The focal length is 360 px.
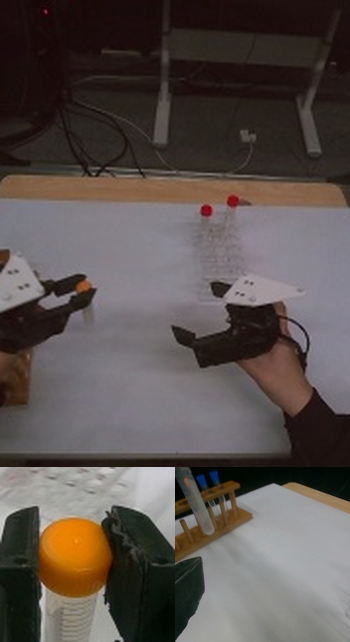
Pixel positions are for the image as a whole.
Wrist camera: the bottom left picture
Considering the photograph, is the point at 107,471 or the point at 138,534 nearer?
the point at 138,534

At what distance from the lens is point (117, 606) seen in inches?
3.53

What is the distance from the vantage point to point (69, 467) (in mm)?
372

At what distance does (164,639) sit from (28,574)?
0.107 feet

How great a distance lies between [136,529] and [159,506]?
1.164 feet

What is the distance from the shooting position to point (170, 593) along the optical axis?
76mm

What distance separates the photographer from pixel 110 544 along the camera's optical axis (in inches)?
3.61

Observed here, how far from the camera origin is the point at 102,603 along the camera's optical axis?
1.107 feet

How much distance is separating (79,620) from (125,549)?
0.098ft

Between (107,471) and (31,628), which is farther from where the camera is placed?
(107,471)

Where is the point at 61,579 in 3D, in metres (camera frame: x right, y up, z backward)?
(-0.007, -0.006, -0.088)

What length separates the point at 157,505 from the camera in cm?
43.3

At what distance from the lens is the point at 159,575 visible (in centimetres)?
7.3

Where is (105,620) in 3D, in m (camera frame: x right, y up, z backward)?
(0.015, -0.058, -0.327)

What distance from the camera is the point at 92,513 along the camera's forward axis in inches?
15.24

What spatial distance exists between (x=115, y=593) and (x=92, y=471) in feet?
0.954
